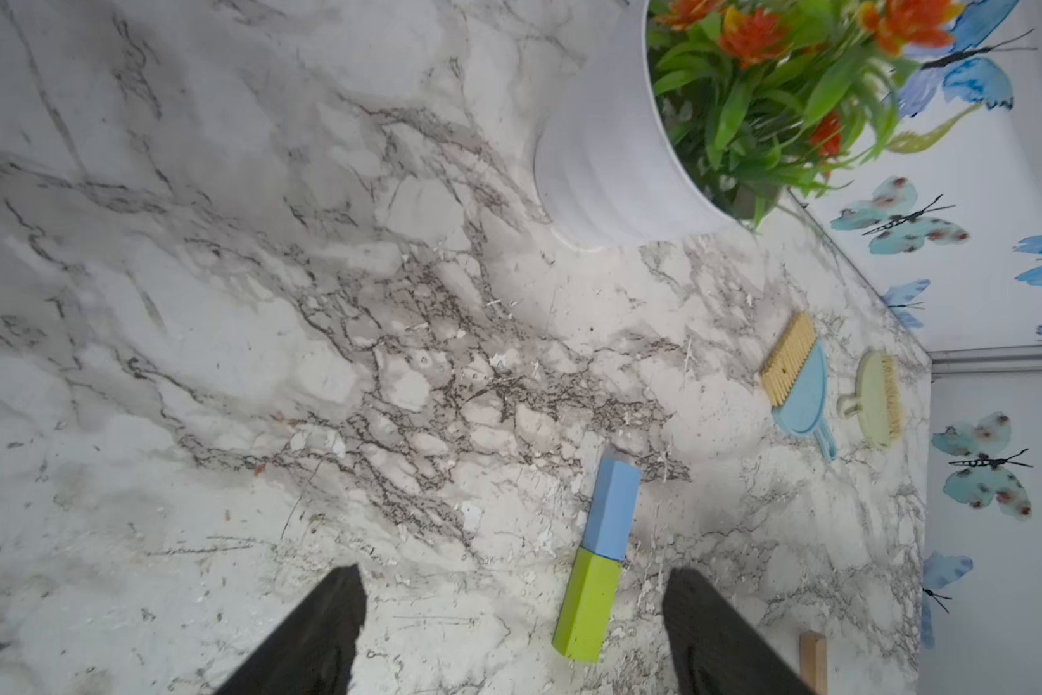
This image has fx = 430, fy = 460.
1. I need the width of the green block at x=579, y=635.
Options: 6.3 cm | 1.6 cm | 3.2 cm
3.2 cm
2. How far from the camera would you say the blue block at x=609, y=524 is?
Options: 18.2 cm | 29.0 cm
29.0 cm
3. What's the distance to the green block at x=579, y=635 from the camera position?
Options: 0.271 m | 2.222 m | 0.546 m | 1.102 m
0.271 m
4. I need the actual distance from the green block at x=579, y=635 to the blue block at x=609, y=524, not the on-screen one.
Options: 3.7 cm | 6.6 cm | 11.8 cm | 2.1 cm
6.6 cm
